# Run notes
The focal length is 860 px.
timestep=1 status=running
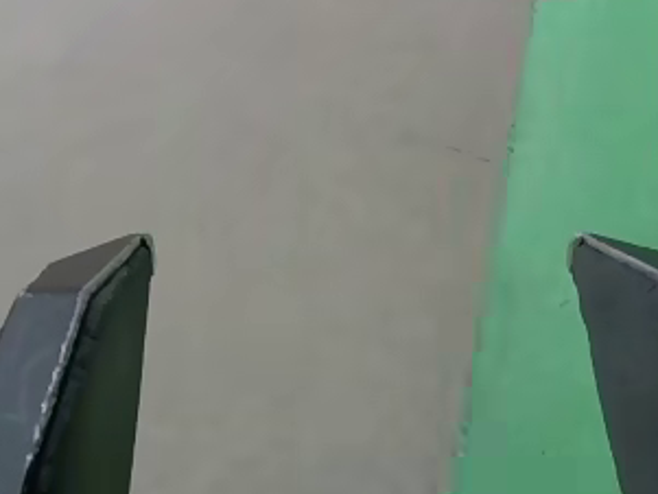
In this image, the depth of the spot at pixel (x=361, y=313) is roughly 17 cm.
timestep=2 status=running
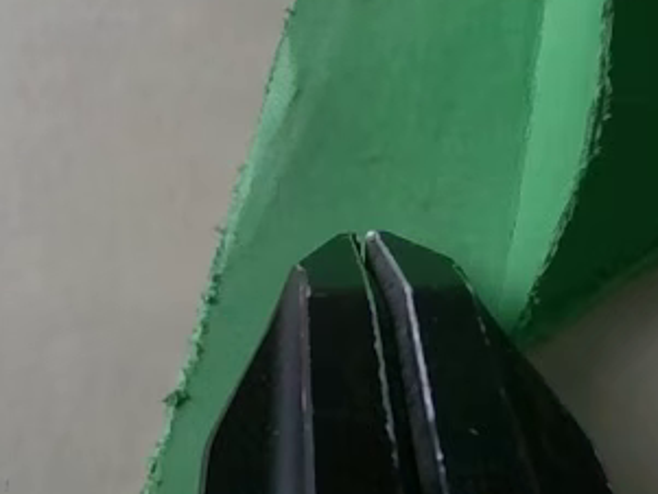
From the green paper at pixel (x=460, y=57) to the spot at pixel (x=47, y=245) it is 6 cm.
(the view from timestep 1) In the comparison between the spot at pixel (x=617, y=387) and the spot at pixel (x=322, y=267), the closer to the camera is the spot at pixel (x=617, y=387).
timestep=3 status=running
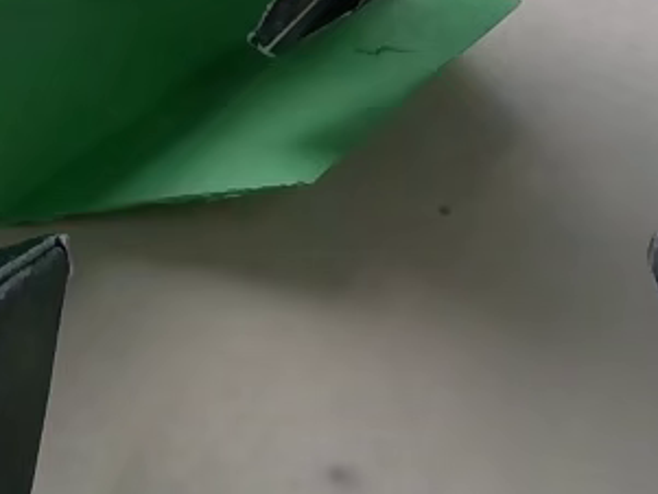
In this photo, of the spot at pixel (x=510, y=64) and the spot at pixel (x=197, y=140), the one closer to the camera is the spot at pixel (x=197, y=140).
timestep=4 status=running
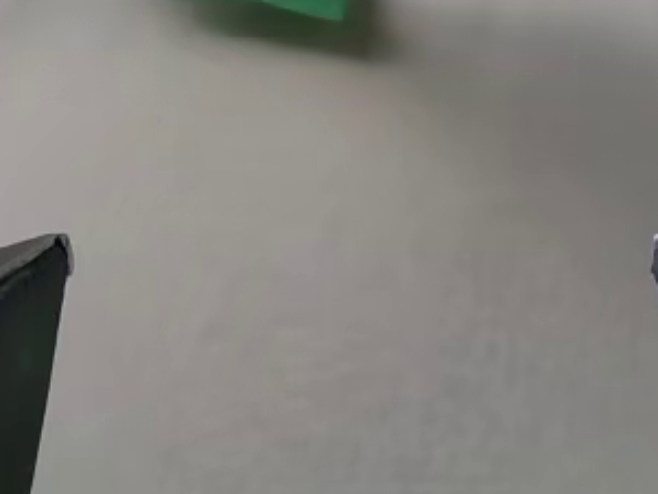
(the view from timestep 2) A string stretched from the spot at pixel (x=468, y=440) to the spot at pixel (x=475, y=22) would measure 7 cm.
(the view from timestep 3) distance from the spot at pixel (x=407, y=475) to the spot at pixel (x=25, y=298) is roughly 8 cm
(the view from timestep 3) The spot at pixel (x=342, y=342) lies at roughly 15 cm from the camera.
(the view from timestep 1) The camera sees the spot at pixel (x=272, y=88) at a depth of 20 cm.
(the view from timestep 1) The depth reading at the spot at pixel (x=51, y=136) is 18 cm.
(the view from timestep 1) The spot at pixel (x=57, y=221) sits 17 cm from the camera.
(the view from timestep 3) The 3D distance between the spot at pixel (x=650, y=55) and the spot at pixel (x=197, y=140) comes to 13 cm.
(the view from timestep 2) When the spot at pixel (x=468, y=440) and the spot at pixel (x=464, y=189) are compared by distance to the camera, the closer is the spot at pixel (x=468, y=440).
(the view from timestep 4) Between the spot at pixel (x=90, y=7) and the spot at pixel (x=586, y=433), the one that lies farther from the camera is the spot at pixel (x=90, y=7).
